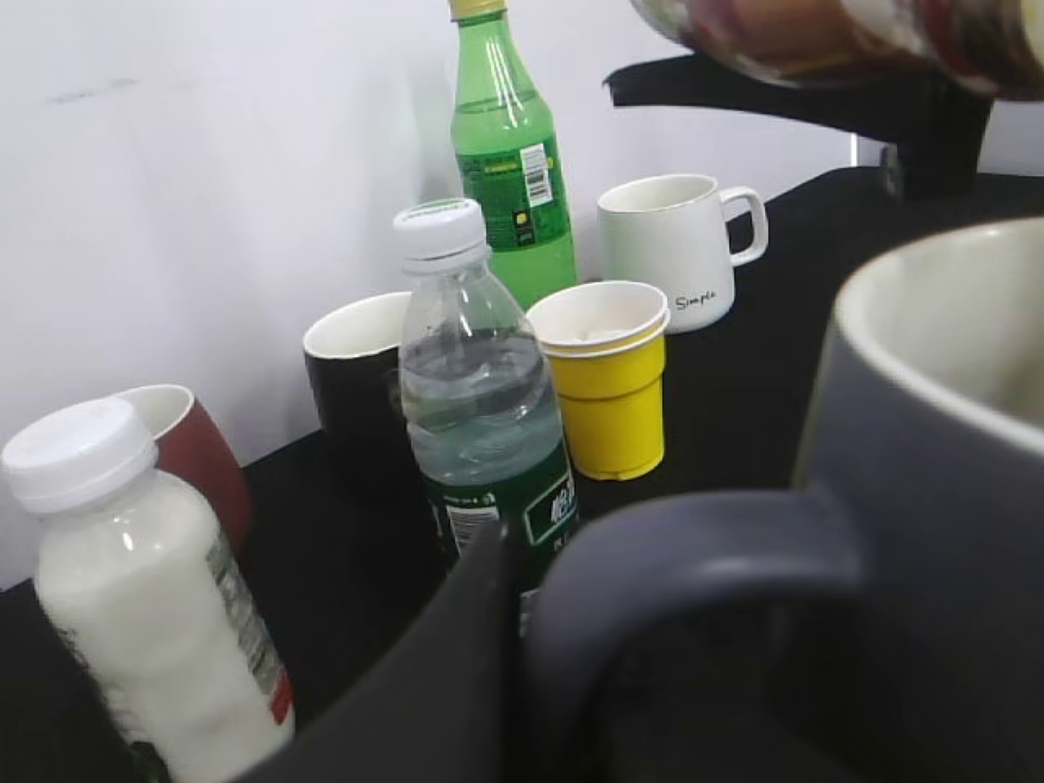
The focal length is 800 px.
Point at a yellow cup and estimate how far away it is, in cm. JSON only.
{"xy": [606, 377], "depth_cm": 37.6}
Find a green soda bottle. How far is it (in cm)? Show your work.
Pixel: (509, 163)
Endpoints: (458, 161), (556, 136)
Span in pixels = sqrt((556 - 458)**2 + (161 - 136)**2) = 101 px
Physical span ~ 5.9 cm
Depth = focal length * physical span / span in pixels = 800 * 5.9 / 101 = 46.7 cm
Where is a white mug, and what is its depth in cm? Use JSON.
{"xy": [671, 247], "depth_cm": 53.4}
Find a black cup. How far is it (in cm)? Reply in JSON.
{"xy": [354, 384], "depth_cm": 39.8}
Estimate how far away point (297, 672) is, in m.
0.32
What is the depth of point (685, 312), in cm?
54.9
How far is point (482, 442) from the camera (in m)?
0.29
